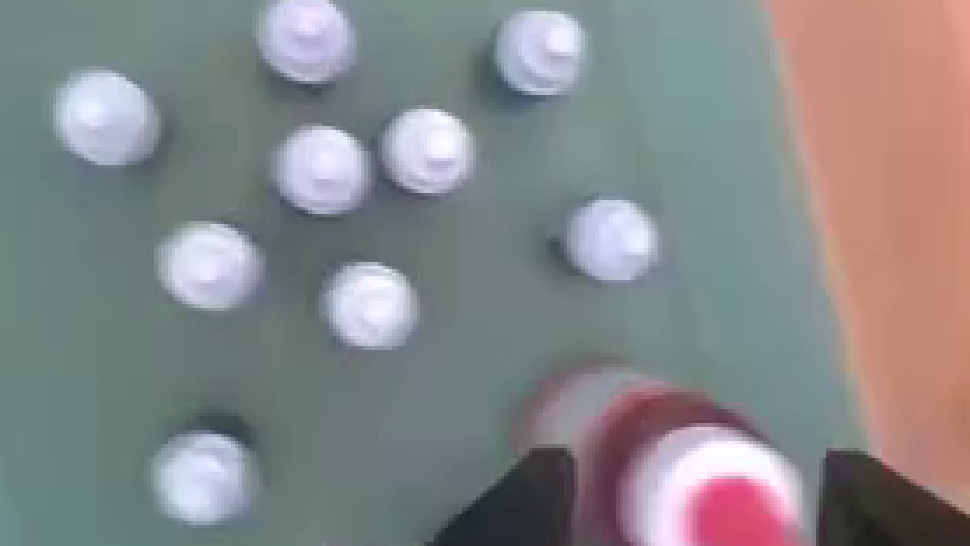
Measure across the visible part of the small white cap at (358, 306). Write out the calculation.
Actual size ≈ 2.0 cm
Edge pixels: (323, 306), (418, 306)
Size in pixels = 418 − 323 = 95 px
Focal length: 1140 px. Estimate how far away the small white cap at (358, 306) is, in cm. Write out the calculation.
Distance from the camera = focal length × actual size / size in pixels = 1140 × 2.0 / 95 = 24.0 cm
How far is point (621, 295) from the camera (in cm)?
28.4
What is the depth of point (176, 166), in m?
0.26
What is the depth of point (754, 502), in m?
0.19
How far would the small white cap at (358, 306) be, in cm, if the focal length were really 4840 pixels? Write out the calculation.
Distance from the camera = focal length × actual size / size in pixels = 4840 × 2.0 / 95 = 101.9 cm
